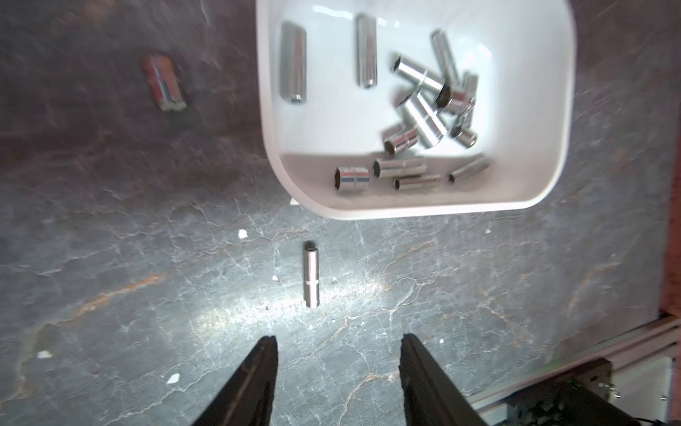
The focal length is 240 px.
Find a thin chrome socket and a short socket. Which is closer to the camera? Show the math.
Thin chrome socket: pixel (294, 36), depth ≈ 17.8 cm
Short socket: pixel (405, 138), depth ≈ 20.7 cm
Compare the depths: 17.8 < 20.7
Closer to the camera: thin chrome socket
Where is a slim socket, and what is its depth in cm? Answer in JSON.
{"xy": [386, 167], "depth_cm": 20.4}
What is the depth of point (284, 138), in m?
0.189
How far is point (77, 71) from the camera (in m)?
0.151
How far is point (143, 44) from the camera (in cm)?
16.0
